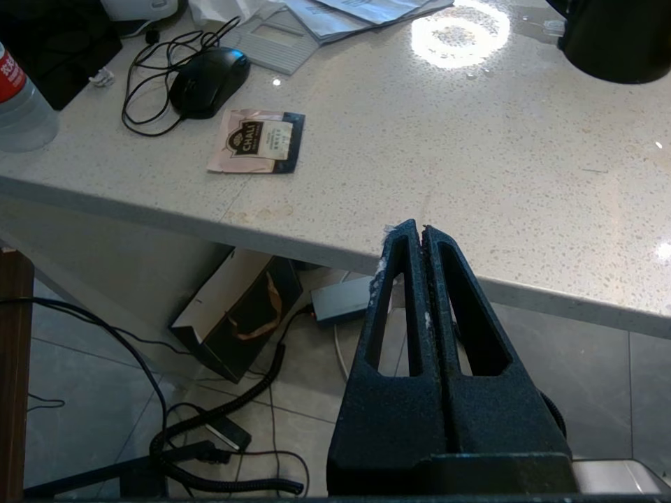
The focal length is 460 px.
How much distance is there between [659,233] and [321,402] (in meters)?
0.93

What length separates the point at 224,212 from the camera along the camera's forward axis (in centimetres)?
44.1

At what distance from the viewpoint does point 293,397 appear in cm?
117.6

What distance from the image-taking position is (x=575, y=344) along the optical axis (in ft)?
3.71

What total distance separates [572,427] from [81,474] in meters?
1.15

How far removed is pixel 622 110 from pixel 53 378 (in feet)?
4.76

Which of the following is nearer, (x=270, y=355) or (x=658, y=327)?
(x=658, y=327)

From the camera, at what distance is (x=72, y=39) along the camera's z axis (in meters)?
0.54

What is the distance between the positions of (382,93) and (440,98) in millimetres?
67

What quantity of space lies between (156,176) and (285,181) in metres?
0.13

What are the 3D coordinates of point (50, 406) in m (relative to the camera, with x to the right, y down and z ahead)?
(-0.744, 0.408, 1.264)

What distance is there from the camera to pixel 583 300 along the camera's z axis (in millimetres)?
358

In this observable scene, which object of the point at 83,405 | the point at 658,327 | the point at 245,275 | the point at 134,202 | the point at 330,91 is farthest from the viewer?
the point at 83,405

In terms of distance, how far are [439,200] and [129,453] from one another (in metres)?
1.10

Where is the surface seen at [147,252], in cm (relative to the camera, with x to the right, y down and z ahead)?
(-35.1, 0.2, 89.7)

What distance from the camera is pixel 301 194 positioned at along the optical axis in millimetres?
446

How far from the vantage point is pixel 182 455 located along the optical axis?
1095mm

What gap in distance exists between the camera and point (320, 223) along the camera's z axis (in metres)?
0.42

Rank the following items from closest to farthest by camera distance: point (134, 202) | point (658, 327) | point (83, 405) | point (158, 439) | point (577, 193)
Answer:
point (658, 327), point (577, 193), point (134, 202), point (158, 439), point (83, 405)

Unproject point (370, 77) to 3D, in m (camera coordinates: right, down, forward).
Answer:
(0.044, -0.207, 0.540)

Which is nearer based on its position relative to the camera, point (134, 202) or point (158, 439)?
point (134, 202)

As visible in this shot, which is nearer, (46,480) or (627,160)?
(627,160)

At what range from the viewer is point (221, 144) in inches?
19.10
